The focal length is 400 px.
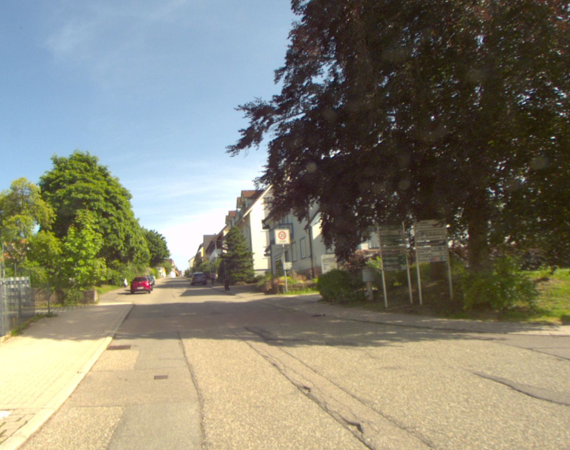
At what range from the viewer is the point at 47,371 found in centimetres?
608

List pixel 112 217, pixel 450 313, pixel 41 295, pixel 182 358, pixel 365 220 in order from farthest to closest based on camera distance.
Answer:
pixel 112 217 > pixel 41 295 > pixel 365 220 > pixel 450 313 > pixel 182 358

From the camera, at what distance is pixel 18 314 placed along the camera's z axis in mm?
10244

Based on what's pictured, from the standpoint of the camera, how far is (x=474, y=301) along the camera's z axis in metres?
12.9

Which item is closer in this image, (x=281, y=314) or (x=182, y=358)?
(x=182, y=358)

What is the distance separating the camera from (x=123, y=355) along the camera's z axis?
760cm

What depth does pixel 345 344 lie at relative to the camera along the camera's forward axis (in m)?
8.88

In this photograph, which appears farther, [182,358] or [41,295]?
[41,295]

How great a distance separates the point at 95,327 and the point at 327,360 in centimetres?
817

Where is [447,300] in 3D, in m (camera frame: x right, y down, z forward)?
(5.08, 2.53, 14.02)

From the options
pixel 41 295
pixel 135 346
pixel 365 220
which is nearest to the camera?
pixel 135 346

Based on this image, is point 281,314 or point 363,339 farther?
point 281,314

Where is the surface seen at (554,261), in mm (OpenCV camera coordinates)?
(6959, 1097, 12242)

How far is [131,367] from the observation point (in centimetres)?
658

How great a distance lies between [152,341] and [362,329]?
18.4ft

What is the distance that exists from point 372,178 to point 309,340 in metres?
5.21

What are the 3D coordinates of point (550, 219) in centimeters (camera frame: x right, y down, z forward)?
(618, 0, 1120)

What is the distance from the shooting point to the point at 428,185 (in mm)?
12955

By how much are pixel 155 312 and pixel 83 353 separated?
8.85 meters

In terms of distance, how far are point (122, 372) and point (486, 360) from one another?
20.6 feet

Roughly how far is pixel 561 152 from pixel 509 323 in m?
4.31

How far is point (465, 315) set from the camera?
12214 mm

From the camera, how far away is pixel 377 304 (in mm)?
14718
